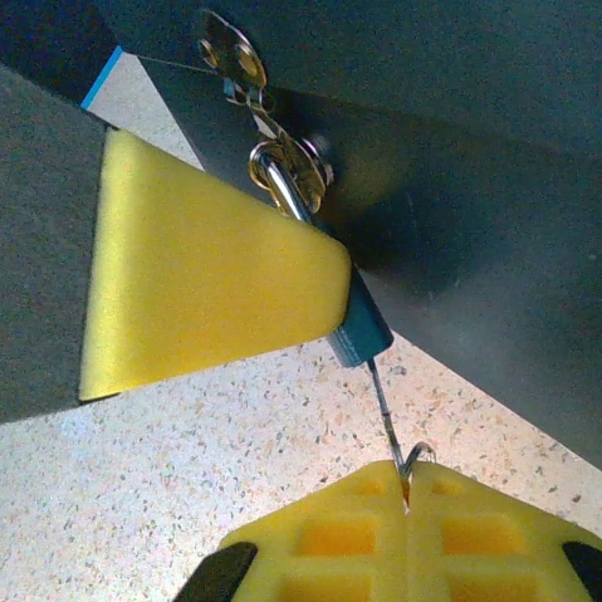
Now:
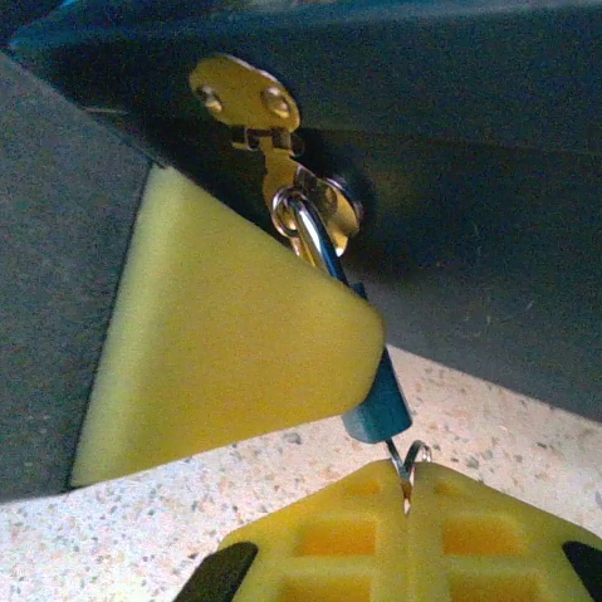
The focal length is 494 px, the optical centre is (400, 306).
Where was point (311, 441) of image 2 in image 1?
[415, 370]
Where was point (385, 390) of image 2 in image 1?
moved
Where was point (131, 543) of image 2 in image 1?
[267, 477]
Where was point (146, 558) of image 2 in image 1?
[282, 488]
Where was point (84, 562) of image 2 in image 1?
[230, 498]
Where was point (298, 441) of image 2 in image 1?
[403, 372]
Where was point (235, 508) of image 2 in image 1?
[355, 436]
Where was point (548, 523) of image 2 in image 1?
on the gripper
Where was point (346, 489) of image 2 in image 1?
on the gripper
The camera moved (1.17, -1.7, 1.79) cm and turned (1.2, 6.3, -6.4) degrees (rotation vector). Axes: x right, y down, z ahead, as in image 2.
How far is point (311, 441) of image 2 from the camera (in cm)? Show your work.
In image 1: (415, 370)
Lens distortion: small
With the camera's turn undone = (415, 370) rotated by (-1.2, -6.3, 6.4) degrees = (353, 379)
Shift in y = 379 − 441 = -62 px
Pixels from centre = 379 − 306 = 73 px
Depth = (focal length × move down − pixels from centre × move ahead) / shift = (494 × (-1.7) − 73 × 1.79) / (-62) = (-839.8 − 130.67) / (-62) = -970.47 / (-62) = 15.7 cm
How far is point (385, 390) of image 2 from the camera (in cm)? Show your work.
In image 1: it moved, so can't triangulate
Depth by eye ≈ 7.7 cm
